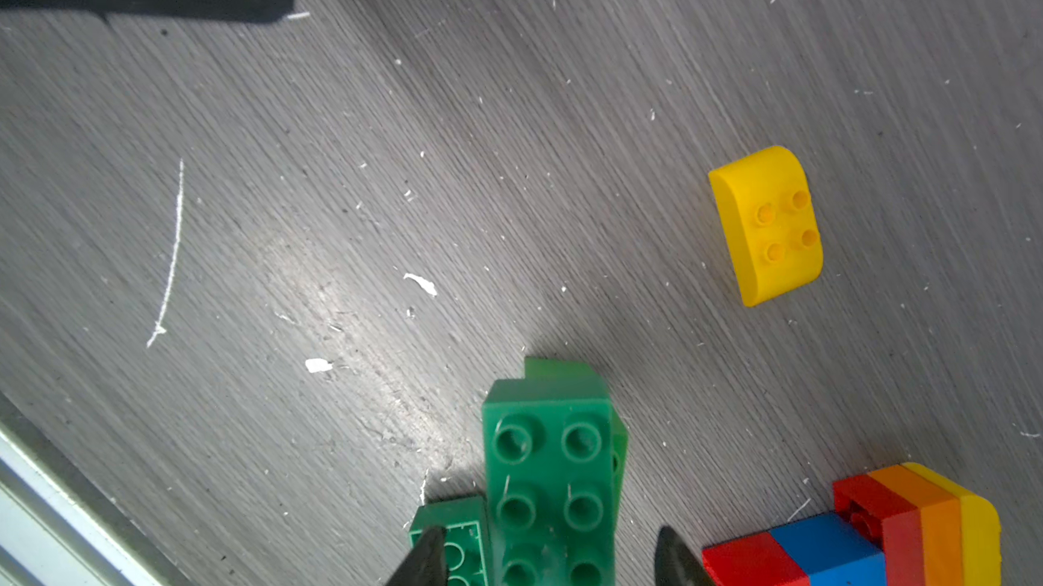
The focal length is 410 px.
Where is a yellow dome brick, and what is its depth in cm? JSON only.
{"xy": [766, 227], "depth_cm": 17.3}
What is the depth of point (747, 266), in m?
0.181
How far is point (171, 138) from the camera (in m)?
0.169
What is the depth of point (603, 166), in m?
0.183
